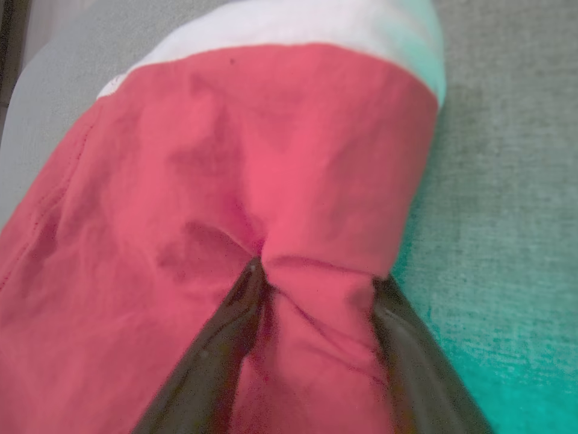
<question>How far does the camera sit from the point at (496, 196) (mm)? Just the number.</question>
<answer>73</answer>
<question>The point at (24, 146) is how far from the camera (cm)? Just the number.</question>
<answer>32.2</answer>
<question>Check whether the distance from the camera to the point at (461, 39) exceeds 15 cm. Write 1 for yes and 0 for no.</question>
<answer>0</answer>
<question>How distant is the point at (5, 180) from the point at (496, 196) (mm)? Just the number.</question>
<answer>496</answer>
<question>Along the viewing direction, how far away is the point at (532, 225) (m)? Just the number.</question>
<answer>0.067</answer>
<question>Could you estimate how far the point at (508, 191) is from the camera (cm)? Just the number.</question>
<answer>7.1</answer>
